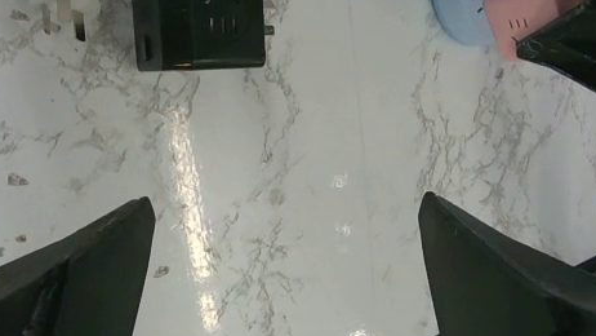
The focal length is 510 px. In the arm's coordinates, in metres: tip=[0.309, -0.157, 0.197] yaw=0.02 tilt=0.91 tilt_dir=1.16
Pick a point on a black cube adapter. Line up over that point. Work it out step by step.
Black cube adapter: at (198, 4)
Going straight down, the gripper lands at: (144, 156)
Offset right in the picture ≈ 0.016 m
Offset up in the picture ≈ 0.083 m
Picture right, in the arm's axes = (cos(yaw), sin(yaw)) = (cos(0.02), sin(0.02)) = (1.000, 0.020)
Picture up, in the arm's axes = (-sin(yaw), cos(yaw)) = (-0.020, 1.000)
Move = offset right × picture right + offset up × picture up = 0.016 × (1.000, 0.020) + 0.083 × (-0.020, 1.000) = (0.014, 0.083) m
New position = tip + move = (0.309, -0.157) + (0.014, 0.083) = (0.323, -0.074) m
Distance to move = √(0.014² + 0.083²) = 0.084 m
Lined up already (within 0.02 m)? 0.084 ≥ 0.02, so no
